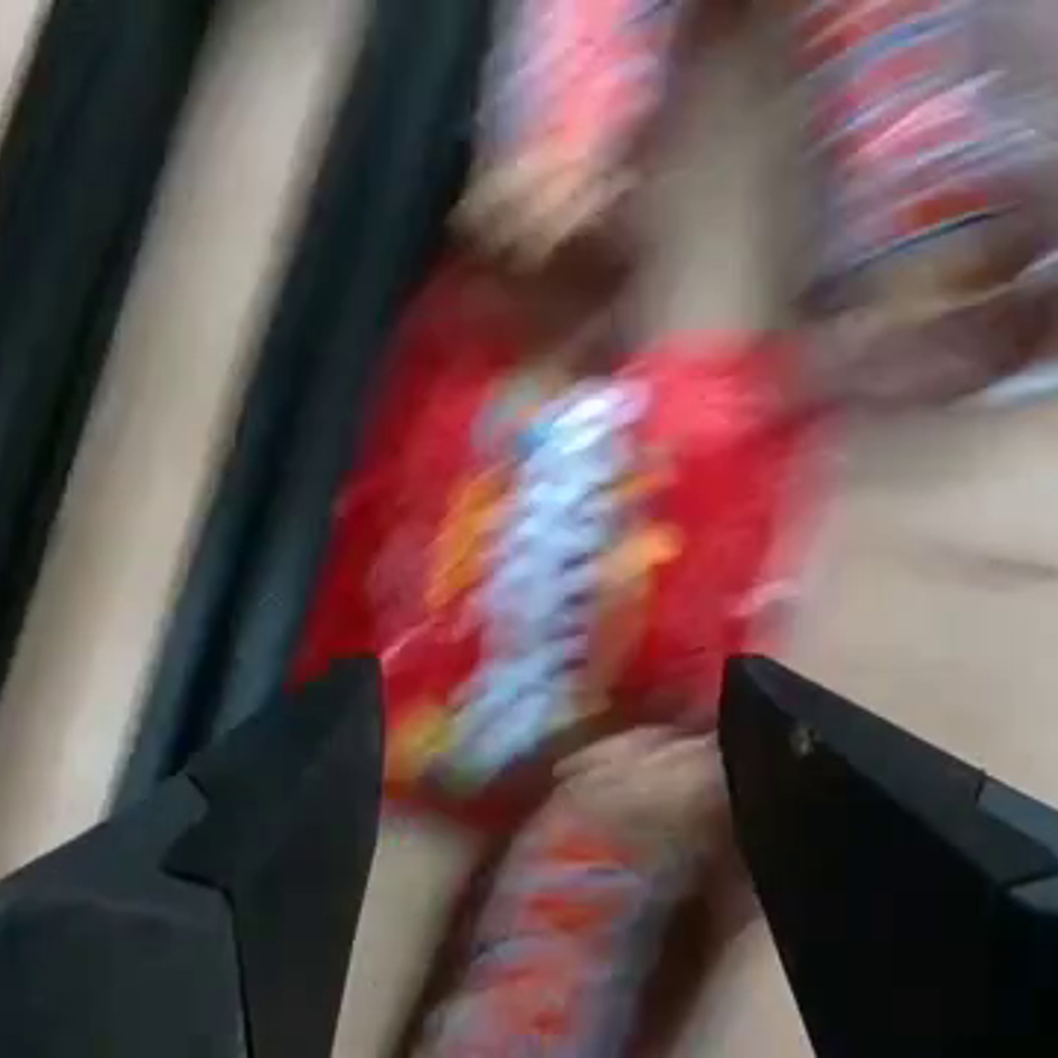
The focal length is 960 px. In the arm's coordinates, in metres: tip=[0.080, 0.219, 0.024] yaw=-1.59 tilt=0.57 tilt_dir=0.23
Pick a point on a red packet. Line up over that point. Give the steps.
Red packet: pixel (559, 574)
Where the gripper would land: (581, 709)
Offset right in the picture ~ -0.002 m
Offset up in the picture ~ 0.020 m
Picture right, in the arm's axes = (cos(yaw), sin(yaw)) = (cos(-1.59), sin(-1.59)) = (-0.019, -1.000)
Picture up, in the arm's axes = (-sin(yaw), cos(yaw)) = (1.000, -0.019)
Move = offset right * picture right + offset up * picture up = -0.002 * (-0.019, -1.000) + 0.020 * (1.000, -0.019) = (0.020, 0.002) m
New position = tip + move = (0.080, 0.219) + (0.020, 0.002) = (0.100, 0.221) m
Length of the move = sqrt(0.020**2 + 0.002**2) = 0.02010 m
Lined up before moving (within 0.02 m)? 0.02010 >= 0.02, so no
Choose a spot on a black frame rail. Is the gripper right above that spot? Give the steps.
Black frame rail: pixel (280, 415)
Where the gripper would land: (581, 709)
Offset right in the picture ~ -0.045 m
Offset up in the picture ~ 0.045 m
Picture right, in the arm's axes = (cos(yaw), sin(yaw)) = (cos(-1.59), sin(-1.59)) = (-0.019, -1.000)
Picture up, in the arm's axes = (-sin(yaw), cos(yaw)) = (1.000, -0.019)
Move = offset right * picture right + offset up * picture up = -0.045 * (-0.019, -1.000) + 0.045 * (1.000, -0.019) = (0.046, 0.044) m
New position = tip + move = (0.080, 0.219) + (0.046, 0.044) = (0.126, 0.263) m
Length of the move = sqrt(0.046**2 + 0.044**2) = 0.064 m
Lined up (within 0.02 m)? 0.064 >= 0.02, so no
